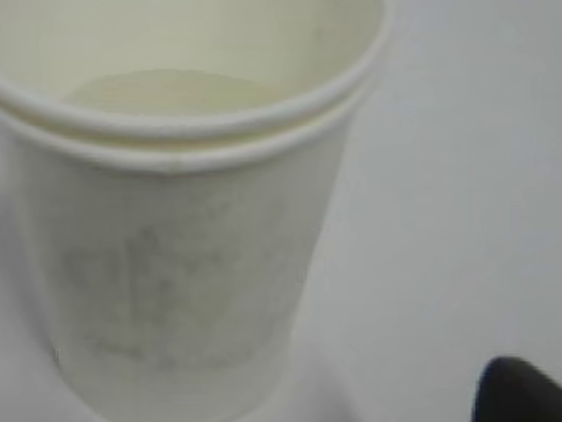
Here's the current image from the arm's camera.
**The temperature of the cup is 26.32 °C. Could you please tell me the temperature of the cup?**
26.32 °C

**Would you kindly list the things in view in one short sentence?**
There are two nested cups on a pale surface and part of a dark, rounded object at the lower right.

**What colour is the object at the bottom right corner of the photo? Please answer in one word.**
Black

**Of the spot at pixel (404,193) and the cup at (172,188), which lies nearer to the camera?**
cup at (172,188)

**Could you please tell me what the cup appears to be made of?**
It seems to be paper.

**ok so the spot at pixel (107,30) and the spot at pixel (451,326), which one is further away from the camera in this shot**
spot at pixel (451,326)

